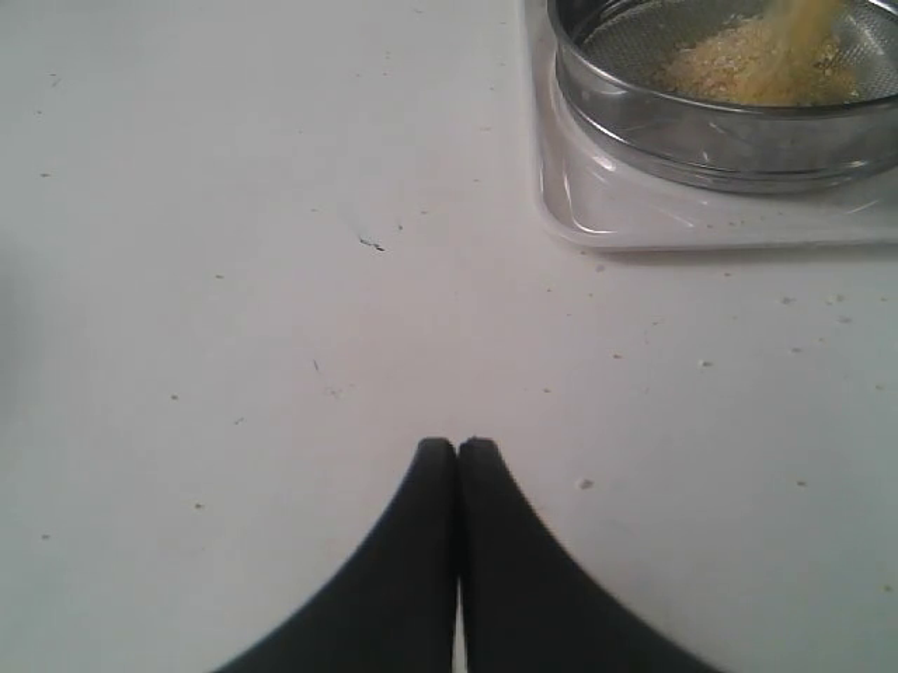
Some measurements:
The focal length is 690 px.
Please estimate how far the sieve lies ahead of the gripper tips along its pointing axis. No need to be exact. -> 0.34 m
how far should the hand go to the side and up or down to be in front of the sieve
No need to be exact. -> Right by 0.10 m, up by 0.07 m
